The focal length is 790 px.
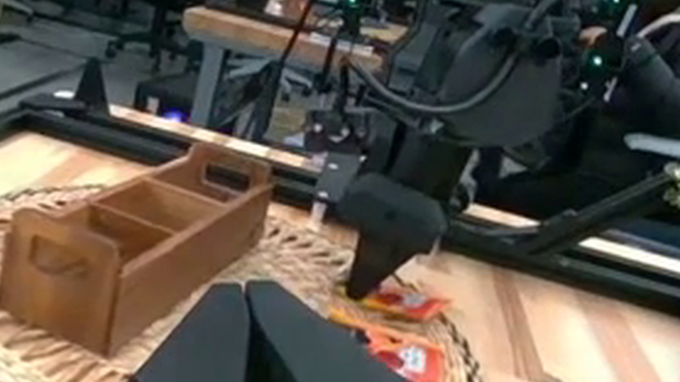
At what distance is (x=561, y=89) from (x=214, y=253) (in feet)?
0.80

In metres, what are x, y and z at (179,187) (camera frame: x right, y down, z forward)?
(-0.128, -0.003, 0.619)

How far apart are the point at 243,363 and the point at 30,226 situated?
379 mm

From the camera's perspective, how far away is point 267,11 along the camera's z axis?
2.18 meters

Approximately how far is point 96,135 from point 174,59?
3.74 meters

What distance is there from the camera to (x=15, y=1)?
15.160 feet

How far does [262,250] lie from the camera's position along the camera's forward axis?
2.091 ft

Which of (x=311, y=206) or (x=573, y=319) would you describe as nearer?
(x=573, y=319)

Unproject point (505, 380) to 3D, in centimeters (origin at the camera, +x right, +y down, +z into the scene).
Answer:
(10.4, 12.5, 55.5)

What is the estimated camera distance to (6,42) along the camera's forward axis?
4554 millimetres

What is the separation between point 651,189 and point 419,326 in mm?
271

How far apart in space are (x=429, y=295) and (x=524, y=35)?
0.851 ft

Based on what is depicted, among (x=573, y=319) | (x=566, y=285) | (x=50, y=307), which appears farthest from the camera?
(x=566, y=285)

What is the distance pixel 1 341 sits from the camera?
1.350ft

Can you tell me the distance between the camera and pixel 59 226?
42.1 centimetres

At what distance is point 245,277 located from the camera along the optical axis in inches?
22.85

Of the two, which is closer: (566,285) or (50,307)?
(50,307)

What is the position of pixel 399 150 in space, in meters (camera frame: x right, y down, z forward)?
(0.036, -0.027, 0.545)

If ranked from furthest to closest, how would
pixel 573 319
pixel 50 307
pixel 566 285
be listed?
pixel 566 285 > pixel 573 319 > pixel 50 307

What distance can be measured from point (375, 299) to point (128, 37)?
409.5 centimetres

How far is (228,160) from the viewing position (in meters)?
0.65

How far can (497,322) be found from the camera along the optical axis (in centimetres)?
64.6
